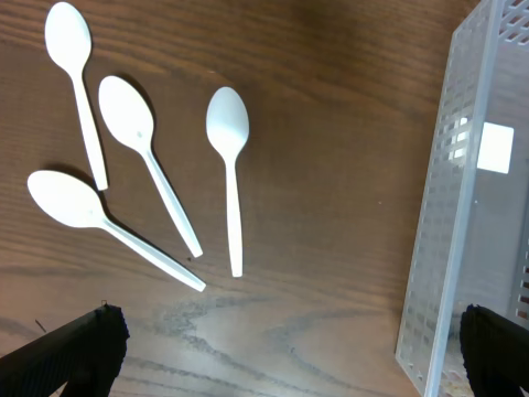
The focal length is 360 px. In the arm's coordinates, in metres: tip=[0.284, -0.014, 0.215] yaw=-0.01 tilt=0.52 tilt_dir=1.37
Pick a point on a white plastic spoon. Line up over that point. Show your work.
White plastic spoon: at (226, 117)
Where the gripper would land: (260, 250)
Error right in the image ~ -0.032 m
Error up in the image ~ 0.118 m
Image right, in the arm's axes = (cos(yaw), sin(yaw)) = (cos(-0.01), sin(-0.01)) = (1.000, -0.010)
Image up, in the arm's axes = (-sin(yaw), cos(yaw)) = (0.010, 1.000)
Move = error right * image right + error up * image up = -0.032 * (1.000, -0.010) + 0.118 * (0.010, 1.000) = (-0.031, 0.118) m
Target = tip + move = (0.284, -0.014) + (-0.031, 0.118) = (0.253, 0.104) m
Distance to move = sqrt((-0.031)**2 + 0.118**2) = 0.122 m
Lined up to begin with (within 0.02 m)? 0.122 >= 0.02, so no
